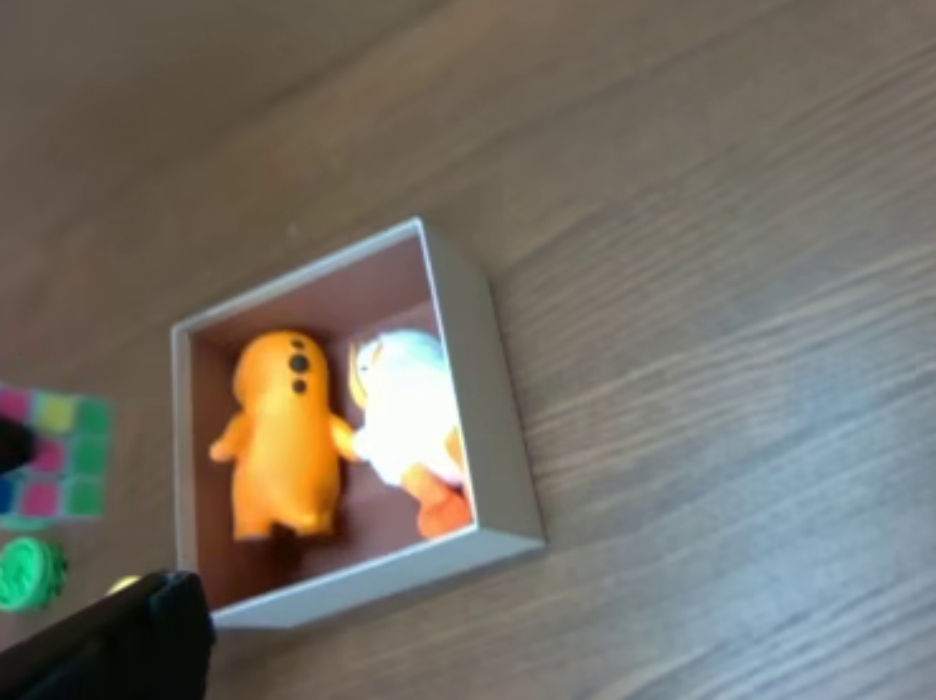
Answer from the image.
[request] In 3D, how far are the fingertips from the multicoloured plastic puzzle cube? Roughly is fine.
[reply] About 14 inches straight-line.
